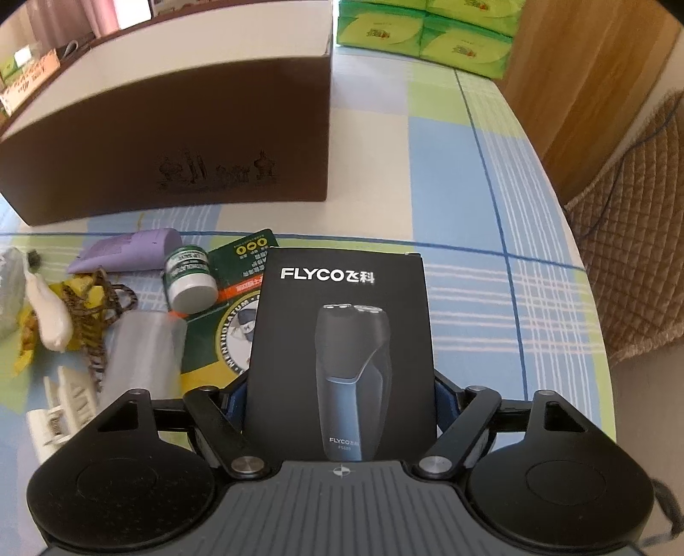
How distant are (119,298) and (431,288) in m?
0.23

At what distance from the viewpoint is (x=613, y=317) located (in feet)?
1.65

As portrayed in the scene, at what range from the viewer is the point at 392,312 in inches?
5.06

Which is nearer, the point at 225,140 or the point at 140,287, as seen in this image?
the point at 225,140

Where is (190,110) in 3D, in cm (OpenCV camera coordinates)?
(-9.0, -11.0, 15.2)

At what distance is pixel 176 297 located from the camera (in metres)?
0.17

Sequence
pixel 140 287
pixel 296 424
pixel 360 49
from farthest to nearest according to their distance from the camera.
1. pixel 360 49
2. pixel 140 287
3. pixel 296 424

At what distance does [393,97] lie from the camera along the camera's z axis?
1.032 feet

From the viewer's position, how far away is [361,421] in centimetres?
10.6

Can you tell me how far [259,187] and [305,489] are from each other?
0.21 meters

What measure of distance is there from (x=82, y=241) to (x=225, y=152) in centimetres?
17.0

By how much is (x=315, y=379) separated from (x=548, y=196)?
11.42 inches

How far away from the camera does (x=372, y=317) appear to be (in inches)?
4.87

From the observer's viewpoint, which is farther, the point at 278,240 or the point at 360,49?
the point at 360,49

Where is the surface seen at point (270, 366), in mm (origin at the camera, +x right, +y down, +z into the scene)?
(-27, 27, 118)

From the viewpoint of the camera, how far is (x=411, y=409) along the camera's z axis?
11.0 cm

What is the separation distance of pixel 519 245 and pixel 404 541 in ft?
0.81

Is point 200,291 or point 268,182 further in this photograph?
point 268,182

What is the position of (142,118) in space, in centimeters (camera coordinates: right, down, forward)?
(-12.5, -11.1, 14.9)

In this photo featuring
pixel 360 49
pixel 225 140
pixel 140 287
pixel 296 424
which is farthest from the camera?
pixel 360 49

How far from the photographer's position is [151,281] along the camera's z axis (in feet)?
0.67

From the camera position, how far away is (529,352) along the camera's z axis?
0.19 m

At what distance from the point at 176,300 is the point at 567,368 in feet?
0.88
